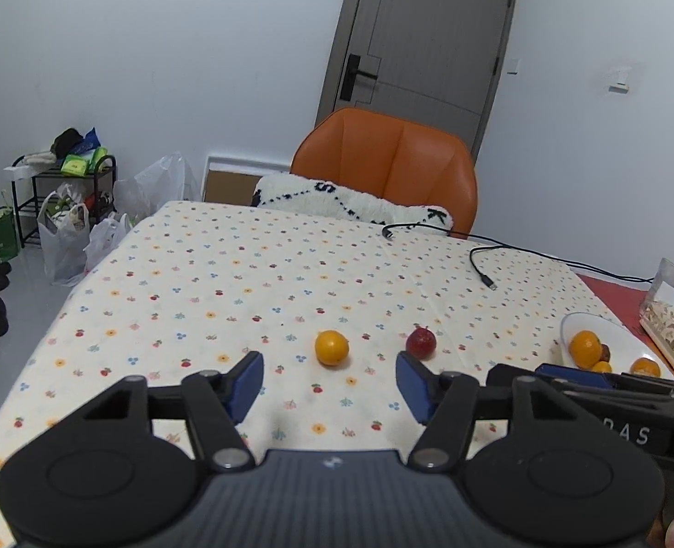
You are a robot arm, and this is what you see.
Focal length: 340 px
<question>From this vantage point, how far off is the grey door at 427,38 in centimeters?</question>
<answer>135.5 cm.</answer>
<question>Can you see whether the white fluffy cushion at 354,199 or the red fruit at 421,342 is farther from the camera?</question>
<answer>The white fluffy cushion.</answer>
<question>I need to know which is nearer the camera, pixel 443,96 or the small orange fruit at 332,347.</question>
<answer>The small orange fruit at 332,347.</answer>
<question>Could you check which is nearer to the camera, pixel 45,273 or the orange chair at 391,162?</question>
<answer>The orange chair at 391,162.</answer>
<question>Relative to pixel 250,216, how far back does pixel 387,52 sit in centimeters?</question>
<answer>94.2 cm.</answer>
<question>distance from camera to pixel 612,193 in centimeters?</question>
<answer>85.2 cm.</answer>
<question>Say the depth of pixel 210,364. (in centimeters)</question>
<answer>21.1 cm.</answer>
<question>camera to pixel 94,88 distance pls
(in centimeters)</question>
<answer>121.8 cm.</answer>
